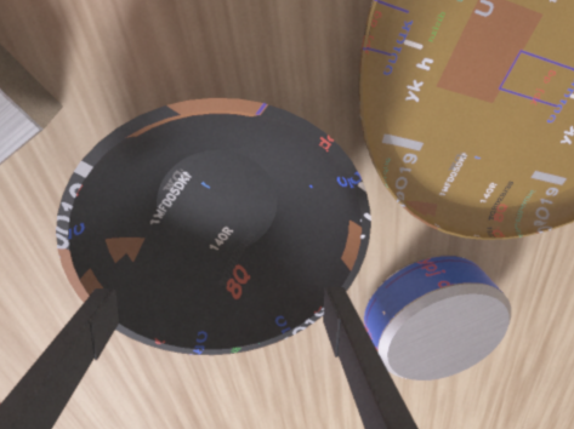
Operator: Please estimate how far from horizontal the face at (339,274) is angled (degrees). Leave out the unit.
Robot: 65
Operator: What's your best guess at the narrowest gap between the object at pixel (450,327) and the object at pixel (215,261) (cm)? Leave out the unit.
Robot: 5.6
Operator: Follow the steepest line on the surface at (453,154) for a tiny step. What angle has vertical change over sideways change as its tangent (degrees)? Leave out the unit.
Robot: 0
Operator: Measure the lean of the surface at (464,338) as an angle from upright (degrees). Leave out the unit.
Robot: 90
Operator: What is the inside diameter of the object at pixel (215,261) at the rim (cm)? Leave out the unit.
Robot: 12.0
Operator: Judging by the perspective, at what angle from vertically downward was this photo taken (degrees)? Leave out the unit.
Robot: 33
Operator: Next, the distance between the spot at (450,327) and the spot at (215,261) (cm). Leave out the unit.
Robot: 14.5
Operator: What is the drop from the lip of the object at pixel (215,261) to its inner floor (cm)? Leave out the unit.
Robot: 3.9
